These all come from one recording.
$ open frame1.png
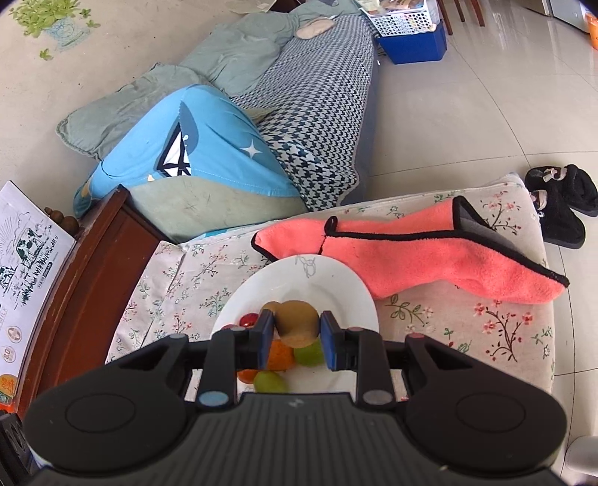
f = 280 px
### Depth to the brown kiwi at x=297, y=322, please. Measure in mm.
131 millimetres

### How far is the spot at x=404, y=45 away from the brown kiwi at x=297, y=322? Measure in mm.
1652 millimetres

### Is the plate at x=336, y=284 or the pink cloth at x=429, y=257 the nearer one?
the pink cloth

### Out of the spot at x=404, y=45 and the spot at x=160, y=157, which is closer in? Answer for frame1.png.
the spot at x=160, y=157

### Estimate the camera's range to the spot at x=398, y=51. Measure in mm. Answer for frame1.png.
1185 millimetres

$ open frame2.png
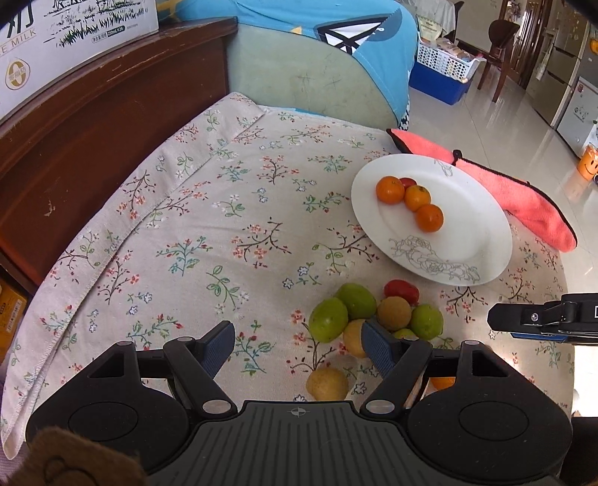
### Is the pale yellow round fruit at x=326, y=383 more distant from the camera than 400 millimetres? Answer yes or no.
no

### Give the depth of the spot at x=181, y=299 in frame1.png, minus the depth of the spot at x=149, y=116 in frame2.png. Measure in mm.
148 millimetres

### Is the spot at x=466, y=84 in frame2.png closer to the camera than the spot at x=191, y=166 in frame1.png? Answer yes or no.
no

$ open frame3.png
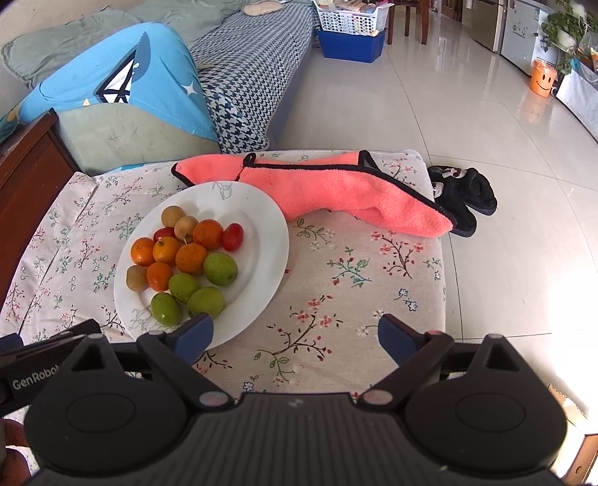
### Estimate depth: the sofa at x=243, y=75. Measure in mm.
537 millimetres

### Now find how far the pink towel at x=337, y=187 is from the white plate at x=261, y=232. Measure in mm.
85 millimetres

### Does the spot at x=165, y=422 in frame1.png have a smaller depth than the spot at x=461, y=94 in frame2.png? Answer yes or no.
yes

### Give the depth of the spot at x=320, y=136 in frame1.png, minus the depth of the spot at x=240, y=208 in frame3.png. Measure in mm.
236 millimetres

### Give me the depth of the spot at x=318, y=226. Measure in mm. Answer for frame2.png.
279 millimetres

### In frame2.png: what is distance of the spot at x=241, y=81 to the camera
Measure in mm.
429 millimetres

